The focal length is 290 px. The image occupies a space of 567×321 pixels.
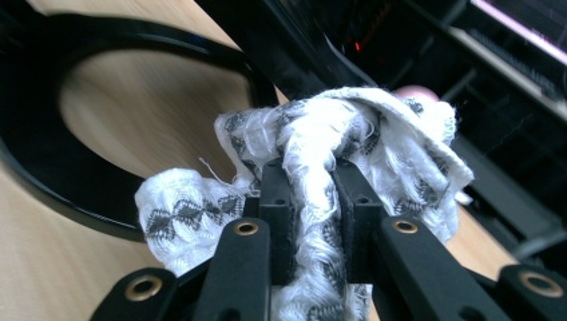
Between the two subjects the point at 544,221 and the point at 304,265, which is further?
the point at 544,221

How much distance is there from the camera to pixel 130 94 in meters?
0.254

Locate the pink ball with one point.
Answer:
[416,91]

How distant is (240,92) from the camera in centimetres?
33.2

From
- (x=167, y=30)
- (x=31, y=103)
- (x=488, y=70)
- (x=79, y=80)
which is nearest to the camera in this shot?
(x=31, y=103)

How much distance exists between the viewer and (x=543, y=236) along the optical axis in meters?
1.319

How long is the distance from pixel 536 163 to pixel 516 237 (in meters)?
0.392

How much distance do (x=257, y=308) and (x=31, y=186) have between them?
18.4cm

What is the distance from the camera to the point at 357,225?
0.243ft

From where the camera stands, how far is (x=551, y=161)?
1.312 metres

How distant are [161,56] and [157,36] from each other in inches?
0.81

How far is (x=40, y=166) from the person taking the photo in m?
0.174

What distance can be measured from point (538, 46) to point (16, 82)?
5.229ft

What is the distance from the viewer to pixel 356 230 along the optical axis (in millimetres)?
74

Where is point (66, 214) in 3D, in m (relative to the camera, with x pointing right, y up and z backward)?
(-0.126, -0.032, -0.168)

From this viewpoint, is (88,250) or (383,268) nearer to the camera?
(383,268)

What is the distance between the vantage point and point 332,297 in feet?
0.237

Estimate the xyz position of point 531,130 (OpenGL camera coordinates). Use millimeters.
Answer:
(1129, 136, -1310)

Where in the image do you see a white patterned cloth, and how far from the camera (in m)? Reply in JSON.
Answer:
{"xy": [321, 134], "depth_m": 0.095}
